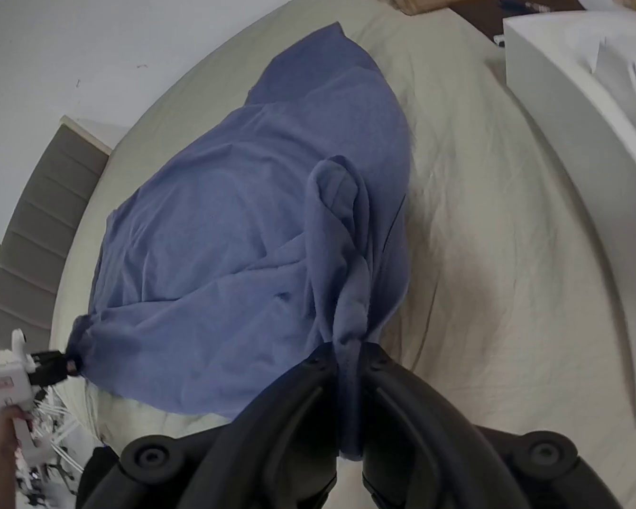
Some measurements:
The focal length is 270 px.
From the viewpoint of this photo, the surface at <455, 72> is 8 inches away.
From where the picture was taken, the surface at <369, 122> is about 8 inches away.
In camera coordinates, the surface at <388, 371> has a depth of 3 inches.
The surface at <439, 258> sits 6 inches from the camera.
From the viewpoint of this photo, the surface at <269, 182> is 10 inches away.
